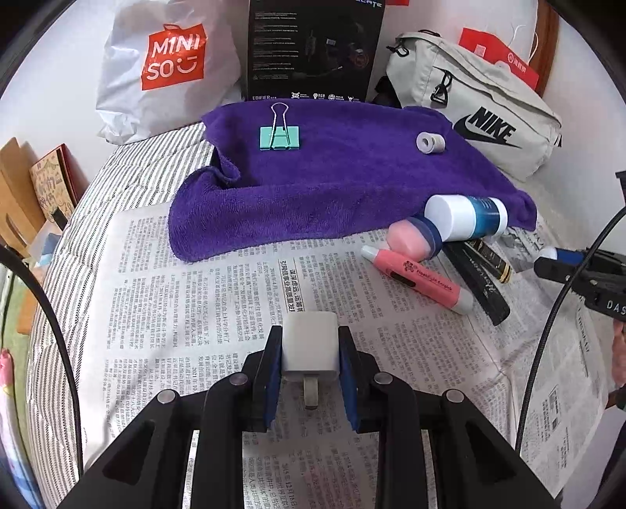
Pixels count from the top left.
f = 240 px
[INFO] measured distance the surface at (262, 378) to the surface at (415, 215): 6.3 inches
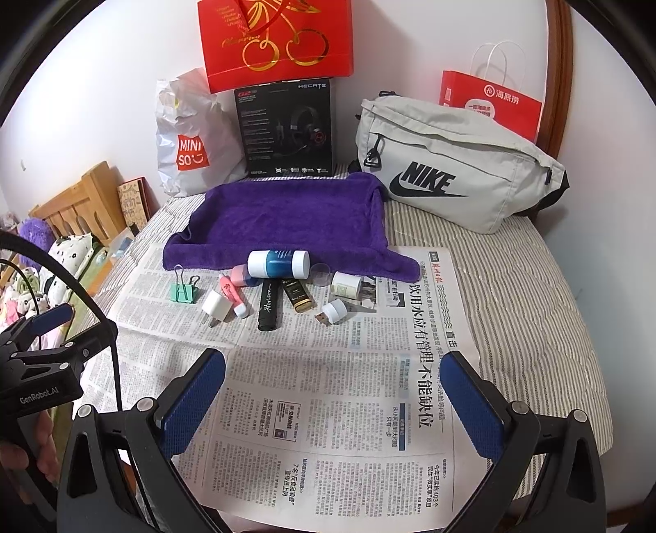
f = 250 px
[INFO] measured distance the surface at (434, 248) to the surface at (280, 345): 10.4 inches
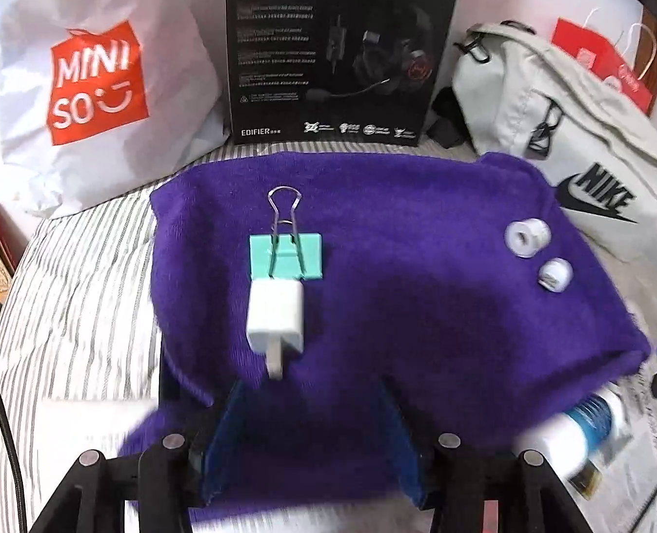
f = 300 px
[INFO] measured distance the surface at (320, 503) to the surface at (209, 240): 6.3 inches
